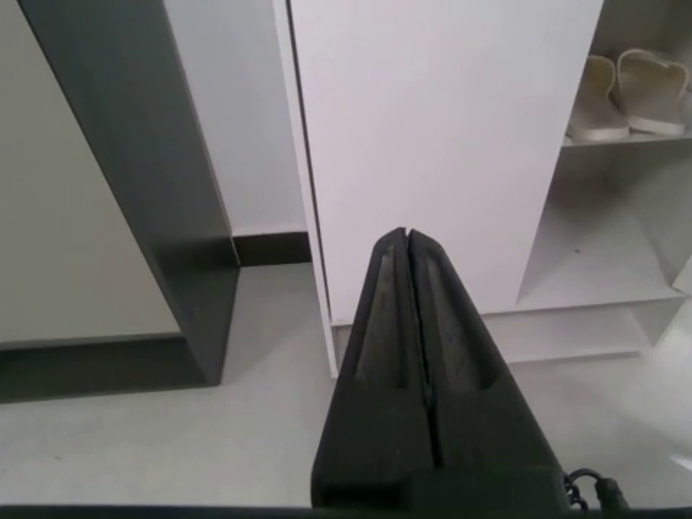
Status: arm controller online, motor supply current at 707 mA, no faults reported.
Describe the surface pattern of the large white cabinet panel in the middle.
It is plain and smooth, with no visible pattern.

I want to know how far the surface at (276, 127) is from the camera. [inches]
29.2 in

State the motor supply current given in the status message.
707 mA

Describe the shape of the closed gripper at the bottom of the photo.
Tapered, narrowing to a blunt tip

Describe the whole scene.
A black gripper points toward a white cabinet standing on a pale floor. Open shelves on the right hold a pair of light-coloured slippers, while a dark-framed piece of furniture with a light panel stands on the left.

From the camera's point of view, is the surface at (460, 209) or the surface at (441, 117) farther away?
the surface at (460, 209)

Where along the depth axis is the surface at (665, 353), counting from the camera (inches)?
28.5 in

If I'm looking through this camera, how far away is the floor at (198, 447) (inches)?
27.0 in

